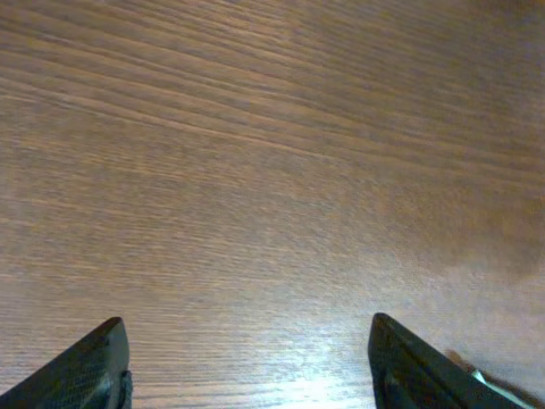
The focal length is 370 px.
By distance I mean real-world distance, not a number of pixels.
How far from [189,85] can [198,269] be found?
9.3 cm

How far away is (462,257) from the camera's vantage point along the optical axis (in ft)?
0.78

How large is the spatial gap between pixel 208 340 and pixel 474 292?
0.17 metres

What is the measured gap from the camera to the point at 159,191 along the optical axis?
0.18 meters

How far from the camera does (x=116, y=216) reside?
176 millimetres

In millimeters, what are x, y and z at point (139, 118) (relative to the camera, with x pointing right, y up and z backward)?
(-63, 41, -171)

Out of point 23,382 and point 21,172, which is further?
point 21,172

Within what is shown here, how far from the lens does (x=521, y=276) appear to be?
0.25 meters

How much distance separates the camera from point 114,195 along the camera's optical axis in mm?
174

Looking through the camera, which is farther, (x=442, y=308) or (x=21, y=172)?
(x=442, y=308)

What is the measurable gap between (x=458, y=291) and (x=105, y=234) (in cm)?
21.4

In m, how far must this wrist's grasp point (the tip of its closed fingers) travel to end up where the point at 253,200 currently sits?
0.10

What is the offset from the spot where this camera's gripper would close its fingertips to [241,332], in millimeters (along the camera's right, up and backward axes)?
(-11, -38, -111)

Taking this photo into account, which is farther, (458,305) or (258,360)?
(458,305)

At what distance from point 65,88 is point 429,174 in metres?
0.20

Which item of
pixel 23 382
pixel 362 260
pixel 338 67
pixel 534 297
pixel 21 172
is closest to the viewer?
pixel 23 382

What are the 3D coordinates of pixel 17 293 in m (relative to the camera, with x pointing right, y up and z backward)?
(-0.124, -0.043, -0.170)

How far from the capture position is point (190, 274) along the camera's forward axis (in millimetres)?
192

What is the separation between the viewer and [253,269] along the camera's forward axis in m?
0.20

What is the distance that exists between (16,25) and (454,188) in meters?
0.24

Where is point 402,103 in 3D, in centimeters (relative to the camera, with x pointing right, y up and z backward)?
(7.1, 5.5, -20.6)

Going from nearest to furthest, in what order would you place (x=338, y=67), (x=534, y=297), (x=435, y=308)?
(x=338, y=67) → (x=435, y=308) → (x=534, y=297)

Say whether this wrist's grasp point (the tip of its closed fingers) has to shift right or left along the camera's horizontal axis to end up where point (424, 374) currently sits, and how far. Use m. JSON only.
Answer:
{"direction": "right", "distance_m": 0.034}

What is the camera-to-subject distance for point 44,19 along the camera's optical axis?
0.503ft

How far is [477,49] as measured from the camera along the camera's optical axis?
0.21 m

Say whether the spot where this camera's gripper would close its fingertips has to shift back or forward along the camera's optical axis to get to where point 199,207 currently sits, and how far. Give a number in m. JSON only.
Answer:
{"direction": "forward", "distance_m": 0.092}
